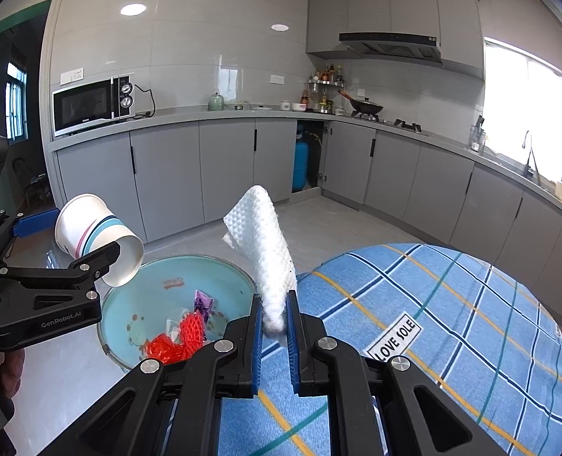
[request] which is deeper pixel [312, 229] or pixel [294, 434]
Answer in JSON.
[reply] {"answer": "pixel [312, 229]"}
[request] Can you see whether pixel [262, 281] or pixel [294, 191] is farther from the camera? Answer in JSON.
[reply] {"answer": "pixel [294, 191]"}
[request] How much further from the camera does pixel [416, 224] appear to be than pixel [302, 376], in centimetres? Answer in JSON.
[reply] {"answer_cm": 164.8}
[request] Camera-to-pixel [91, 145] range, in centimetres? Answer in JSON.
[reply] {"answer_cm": 83.5}
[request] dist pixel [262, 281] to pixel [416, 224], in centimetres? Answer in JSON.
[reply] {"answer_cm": 193.6}
